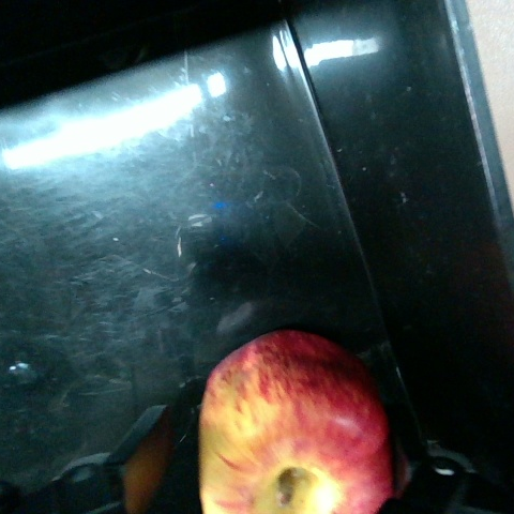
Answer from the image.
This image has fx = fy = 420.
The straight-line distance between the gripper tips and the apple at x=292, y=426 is 54 millimetres.
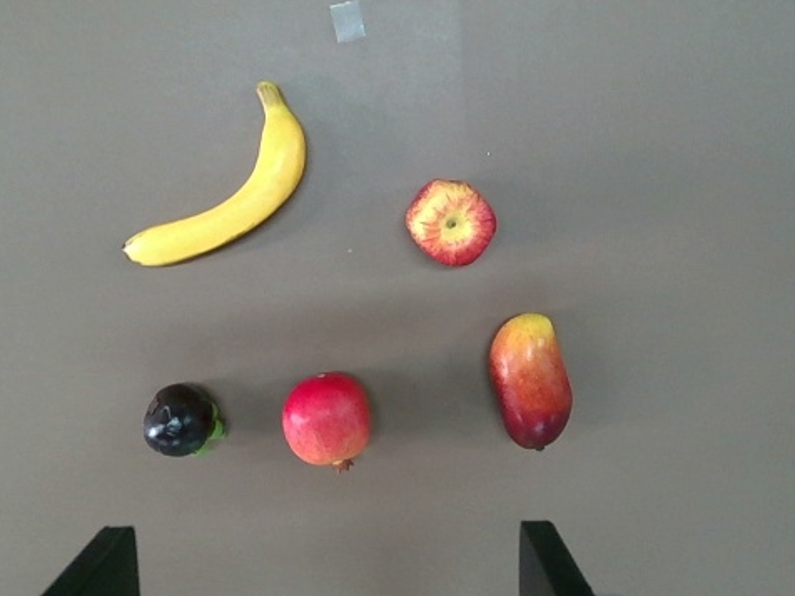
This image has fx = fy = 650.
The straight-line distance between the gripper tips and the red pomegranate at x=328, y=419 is 380 millimetres.
